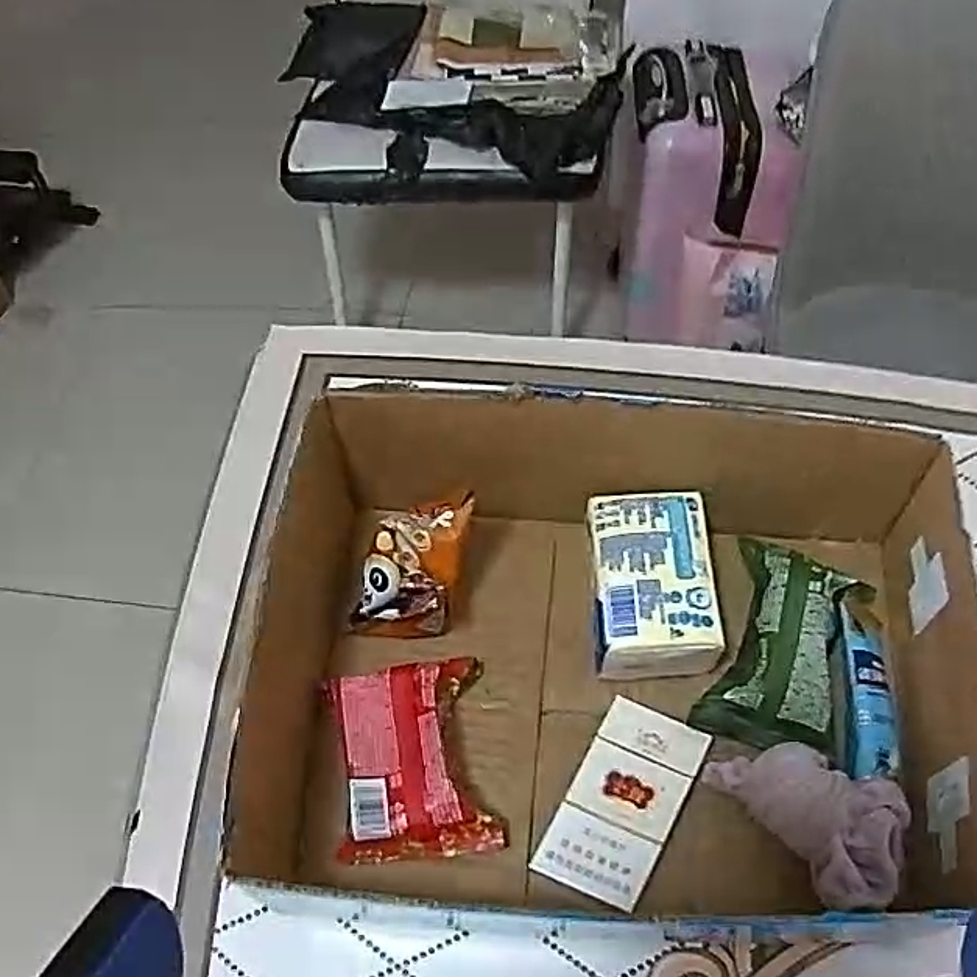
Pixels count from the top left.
For the cardboard box near (402,451), the stationary target, which direction must the blue packet near (867,691) be moved horizontally in the image?
Left
If the fingers spread to 3 centimetres, is the orange snack bag near (412,564) narrow enough for them? Answer yes or no.
No
Assuming the cardboard box near (402,451) stays put, should the green packet near (778,636) be carried down or up in the picture to reach it?
Up
Compared to the orange snack bag near (412,564), which way vertically is the red packet near (399,762) in the image, down or up?
Down
On the image's horizontal axis, does the green packet near (778,636) fall left or right of the orange snack bag near (412,564)?
Right
Someone wants to drag the orange snack bag near (412,564) to the purple cloth near (832,809). Do they drag it right or left in the picture?
Right
From the camera's view, to reach the red packet near (399,762), which way must the green packet near (778,636) travel horizontally?
Left
